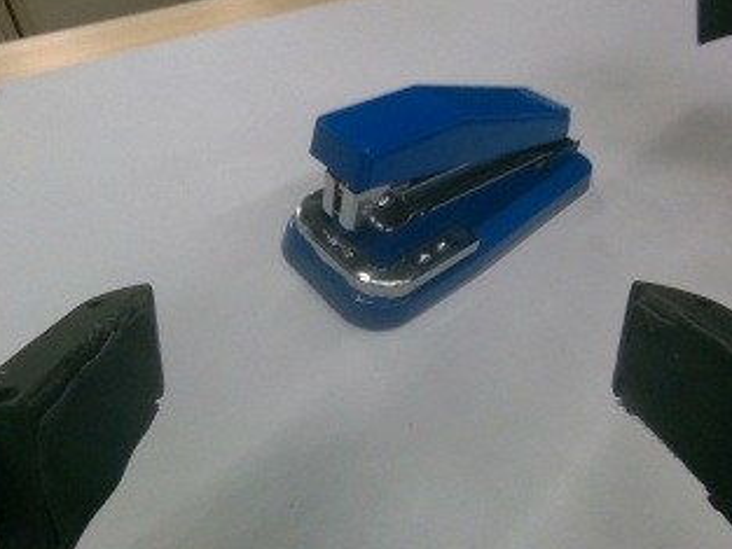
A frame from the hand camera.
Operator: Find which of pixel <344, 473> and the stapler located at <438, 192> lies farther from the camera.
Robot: The stapler located at <438, 192> is deeper.
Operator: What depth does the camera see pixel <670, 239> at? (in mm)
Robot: That's 210 mm.
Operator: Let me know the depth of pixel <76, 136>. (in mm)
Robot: It's roughly 221 mm from the lens.
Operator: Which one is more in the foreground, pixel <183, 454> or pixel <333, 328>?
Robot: Looks like pixel <183, 454>.
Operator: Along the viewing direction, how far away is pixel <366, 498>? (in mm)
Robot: About 130 mm.
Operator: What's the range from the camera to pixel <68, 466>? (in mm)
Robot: Its depth is about 62 mm.
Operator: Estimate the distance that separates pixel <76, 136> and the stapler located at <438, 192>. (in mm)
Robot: Around 166 mm, point to point.
